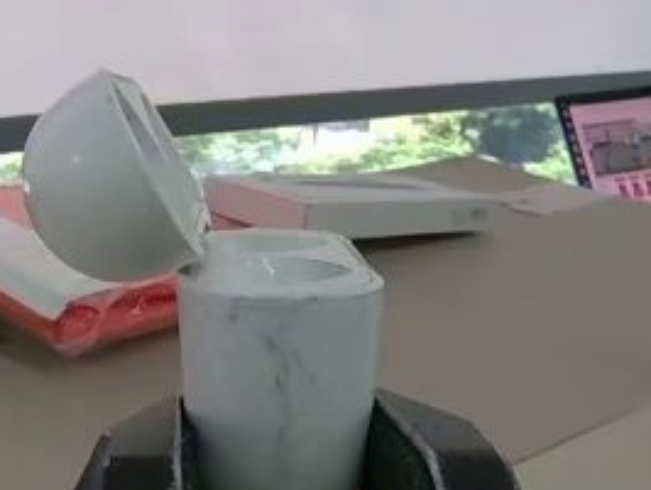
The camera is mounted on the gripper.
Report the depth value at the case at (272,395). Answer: It's about 8.9 cm away.
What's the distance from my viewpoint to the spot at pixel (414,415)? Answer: It's roughly 9.2 cm from the lens.
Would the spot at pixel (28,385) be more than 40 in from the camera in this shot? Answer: Nope.
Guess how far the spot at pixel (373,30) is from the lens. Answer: It's roughly 92.4 cm from the lens.
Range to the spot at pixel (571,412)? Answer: That's 41.2 cm.
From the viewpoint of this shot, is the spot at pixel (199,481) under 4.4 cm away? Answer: Nope.
